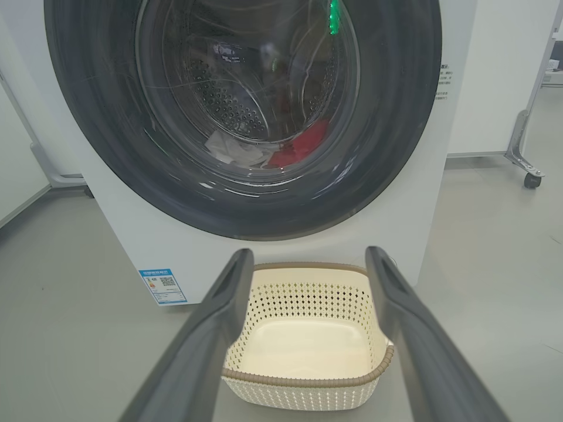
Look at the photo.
depth reading for the spot at 410,208 (mm) ... 499
depth reading for the spot at 206,269 (mm) ... 588
depth reading for the spot at 376,350 (mm) ... 468
depth reading for the spot at 134,165 (mm) ... 445
depth reading for the spot at 423,394 (mm) ... 56
depth reading for the spot at 246,385 (mm) ... 386
